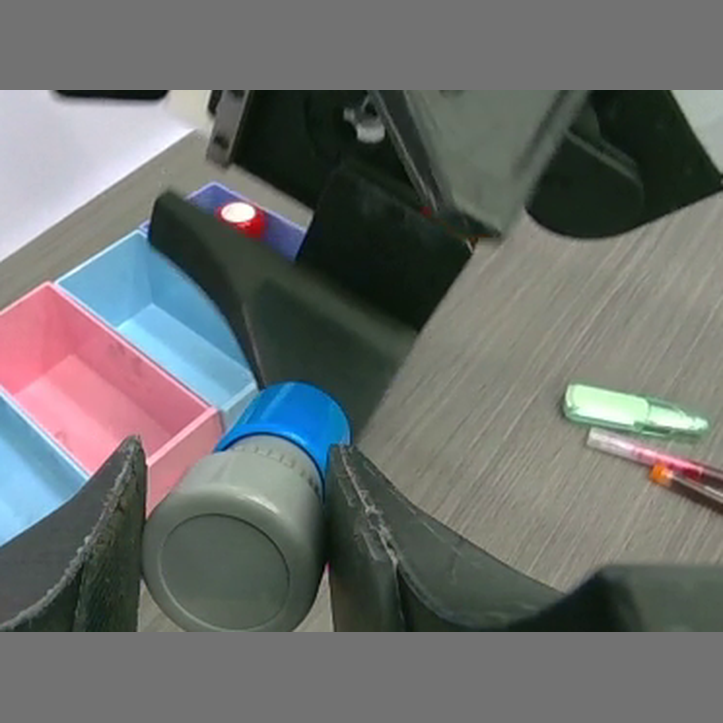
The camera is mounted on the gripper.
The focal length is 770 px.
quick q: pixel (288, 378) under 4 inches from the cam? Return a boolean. False
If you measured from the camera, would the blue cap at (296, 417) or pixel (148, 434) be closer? The blue cap at (296, 417).
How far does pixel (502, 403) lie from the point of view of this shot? Roughly 20.4 inches.
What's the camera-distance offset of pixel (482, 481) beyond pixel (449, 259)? Roughly 9.4 inches.
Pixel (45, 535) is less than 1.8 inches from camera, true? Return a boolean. False
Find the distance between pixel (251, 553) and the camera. Roughly 4.9 inches.
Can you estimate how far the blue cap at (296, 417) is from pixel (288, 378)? Roughly 2.3 inches.
